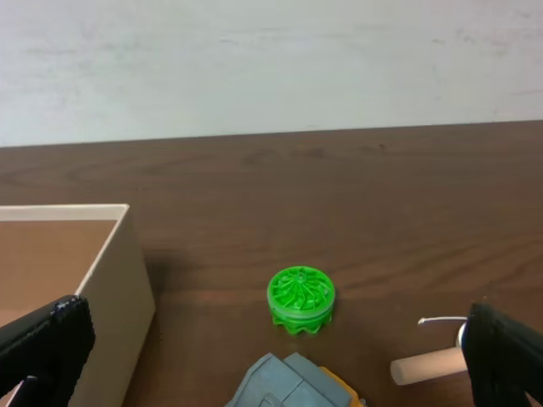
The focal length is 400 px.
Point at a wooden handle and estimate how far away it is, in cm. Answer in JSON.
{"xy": [419, 368], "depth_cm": 25.0}
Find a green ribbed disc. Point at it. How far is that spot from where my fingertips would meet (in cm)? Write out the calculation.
Where the fingertips would meet: pixel (271, 331), depth ~ 9.5 cm
Green ribbed disc: pixel (301, 289), depth ~ 29.7 cm
Forward = object depth - fingertip depth = 29.7 - 9.5 = 20.2 cm
Right of the fingertips ~ 2.3 cm
Down from the fingertips ~ 4.3 cm
Distance = sqrt(forward**2 + right**2 + down**2) = sqrt(20.2**2 + 2.3**2 + 4.3**2) = 20.8 cm
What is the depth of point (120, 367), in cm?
25.0
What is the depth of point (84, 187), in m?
0.49
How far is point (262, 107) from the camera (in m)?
0.60
